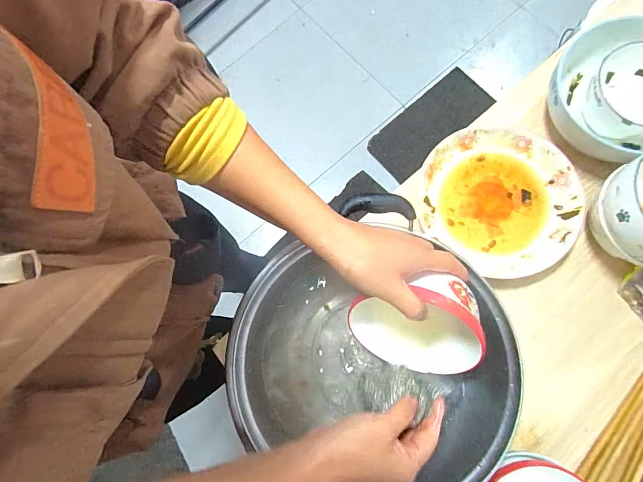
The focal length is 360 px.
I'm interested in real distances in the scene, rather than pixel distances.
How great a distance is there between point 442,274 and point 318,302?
161mm

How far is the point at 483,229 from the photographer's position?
47.8 centimetres

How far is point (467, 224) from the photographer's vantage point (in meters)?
0.482

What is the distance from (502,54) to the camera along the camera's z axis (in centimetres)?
132.9

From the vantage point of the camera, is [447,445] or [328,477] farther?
[447,445]

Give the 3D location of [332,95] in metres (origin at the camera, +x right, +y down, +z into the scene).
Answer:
(0.043, -0.547, 1.364)

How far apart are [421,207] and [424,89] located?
1018mm

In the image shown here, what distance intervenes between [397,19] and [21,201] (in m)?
1.569

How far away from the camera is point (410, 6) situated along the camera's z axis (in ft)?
4.652

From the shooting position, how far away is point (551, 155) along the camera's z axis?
47.6 cm

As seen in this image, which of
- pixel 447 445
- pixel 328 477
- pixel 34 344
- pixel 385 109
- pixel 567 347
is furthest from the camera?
pixel 385 109

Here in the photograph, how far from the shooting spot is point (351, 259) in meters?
0.283

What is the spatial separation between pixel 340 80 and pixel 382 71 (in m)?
0.159

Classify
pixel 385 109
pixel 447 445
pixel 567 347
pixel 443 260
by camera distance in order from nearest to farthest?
pixel 443 260 < pixel 447 445 < pixel 567 347 < pixel 385 109

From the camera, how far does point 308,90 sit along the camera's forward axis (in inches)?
54.81

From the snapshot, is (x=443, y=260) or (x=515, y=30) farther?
(x=515, y=30)

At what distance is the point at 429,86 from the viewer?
1.329m

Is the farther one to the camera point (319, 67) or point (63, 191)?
point (319, 67)

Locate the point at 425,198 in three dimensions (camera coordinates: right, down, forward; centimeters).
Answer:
(13.9, -5.6, 48.5)

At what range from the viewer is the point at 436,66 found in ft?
4.423

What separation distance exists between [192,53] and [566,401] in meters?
0.532

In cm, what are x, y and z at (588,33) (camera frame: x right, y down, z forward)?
(34.8, -27.0, 47.1)

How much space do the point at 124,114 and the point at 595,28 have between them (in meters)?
0.569
